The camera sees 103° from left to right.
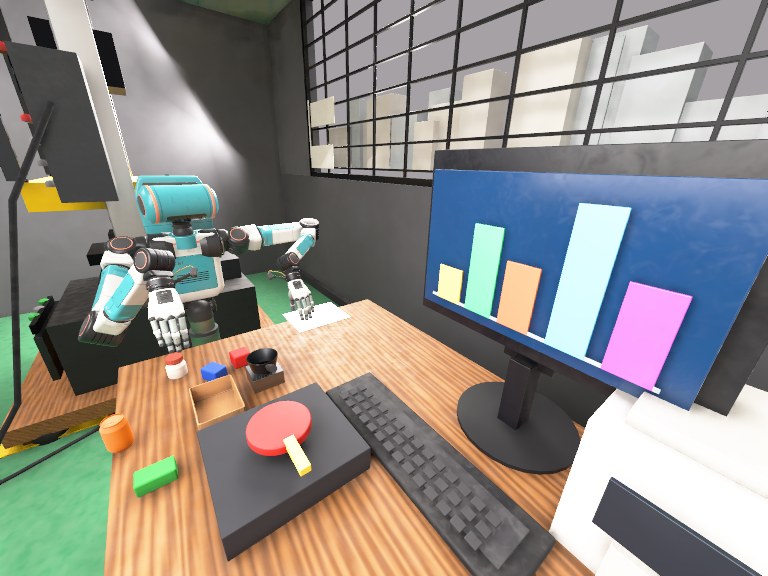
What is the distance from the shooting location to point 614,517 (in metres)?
0.460

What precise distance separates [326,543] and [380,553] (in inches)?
4.31

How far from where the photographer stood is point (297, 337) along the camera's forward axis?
133.4 centimetres

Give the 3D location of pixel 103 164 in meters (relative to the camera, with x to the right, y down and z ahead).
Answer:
(-1.354, -0.596, 1.471)

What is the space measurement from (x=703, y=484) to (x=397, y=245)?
218.0 centimetres

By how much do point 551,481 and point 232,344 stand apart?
1.190m

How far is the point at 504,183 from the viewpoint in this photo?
2.216 ft

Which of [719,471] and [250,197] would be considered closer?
[719,471]

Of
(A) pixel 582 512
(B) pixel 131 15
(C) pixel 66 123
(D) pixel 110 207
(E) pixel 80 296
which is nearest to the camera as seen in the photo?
(A) pixel 582 512

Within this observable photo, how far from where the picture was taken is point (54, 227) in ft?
9.968

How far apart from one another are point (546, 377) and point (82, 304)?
2842 mm

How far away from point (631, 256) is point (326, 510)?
2.579ft

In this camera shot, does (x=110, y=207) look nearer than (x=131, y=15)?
Yes

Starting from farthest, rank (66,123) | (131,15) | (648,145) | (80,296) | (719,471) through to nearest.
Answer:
(131,15) > (80,296) > (66,123) > (648,145) > (719,471)

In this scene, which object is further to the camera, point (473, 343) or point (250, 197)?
point (250, 197)

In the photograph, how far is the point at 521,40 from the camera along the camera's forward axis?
4.765ft

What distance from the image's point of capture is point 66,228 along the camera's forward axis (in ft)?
10.141

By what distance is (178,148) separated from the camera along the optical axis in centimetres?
343.1

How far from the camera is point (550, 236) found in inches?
24.44

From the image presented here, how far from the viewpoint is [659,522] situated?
0.413m

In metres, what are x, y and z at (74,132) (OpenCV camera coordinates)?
(-1.405, -0.706, 1.384)

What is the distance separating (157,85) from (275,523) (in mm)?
4213

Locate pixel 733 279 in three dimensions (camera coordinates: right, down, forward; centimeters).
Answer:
(49.7, -1.2, 43.3)
